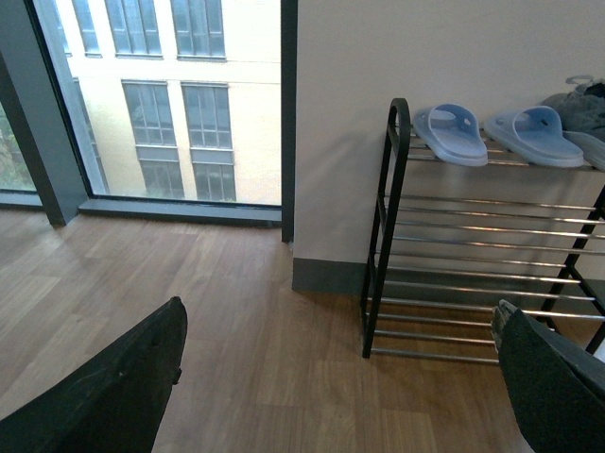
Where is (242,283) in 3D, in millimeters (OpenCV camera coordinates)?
(-169, 148, 1074)

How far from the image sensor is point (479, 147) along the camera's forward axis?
0.587m

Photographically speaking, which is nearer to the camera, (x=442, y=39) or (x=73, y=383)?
(x=73, y=383)

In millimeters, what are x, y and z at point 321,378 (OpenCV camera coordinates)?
(42, 314, 802)

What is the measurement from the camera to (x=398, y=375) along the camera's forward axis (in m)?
0.805

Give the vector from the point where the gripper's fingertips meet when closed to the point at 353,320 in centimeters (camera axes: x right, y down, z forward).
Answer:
(11.9, 20.1, 84.2)

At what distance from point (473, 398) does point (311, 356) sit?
0.344m

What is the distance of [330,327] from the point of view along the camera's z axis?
3.040 feet

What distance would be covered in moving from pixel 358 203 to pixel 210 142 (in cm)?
72.3

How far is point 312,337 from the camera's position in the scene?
35.36 inches

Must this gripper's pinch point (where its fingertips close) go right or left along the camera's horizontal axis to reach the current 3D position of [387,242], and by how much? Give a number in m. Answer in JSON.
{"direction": "right", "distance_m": 0.140}

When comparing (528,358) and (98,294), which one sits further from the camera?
(98,294)

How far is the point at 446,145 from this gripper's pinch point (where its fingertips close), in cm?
55.7

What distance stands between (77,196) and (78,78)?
424 millimetres

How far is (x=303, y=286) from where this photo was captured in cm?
102.9

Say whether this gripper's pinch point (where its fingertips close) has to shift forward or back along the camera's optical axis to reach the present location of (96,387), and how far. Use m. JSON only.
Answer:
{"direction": "back", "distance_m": 0.036}

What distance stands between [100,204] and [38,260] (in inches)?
13.83

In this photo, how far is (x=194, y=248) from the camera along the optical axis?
1.224 m

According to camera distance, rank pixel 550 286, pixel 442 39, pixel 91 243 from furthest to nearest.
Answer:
pixel 91 243 → pixel 550 286 → pixel 442 39

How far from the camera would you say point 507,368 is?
0.091 m

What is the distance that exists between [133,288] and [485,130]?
94.2 centimetres

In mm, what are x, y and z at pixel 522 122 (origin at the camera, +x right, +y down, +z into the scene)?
(377, -188, 640)

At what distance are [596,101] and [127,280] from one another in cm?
113.1

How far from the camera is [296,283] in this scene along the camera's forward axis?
1.028 metres

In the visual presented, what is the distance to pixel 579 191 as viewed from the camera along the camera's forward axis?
807mm

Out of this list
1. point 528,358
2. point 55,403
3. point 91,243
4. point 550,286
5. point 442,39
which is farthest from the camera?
point 91,243

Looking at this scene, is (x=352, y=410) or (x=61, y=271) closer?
(x=352, y=410)
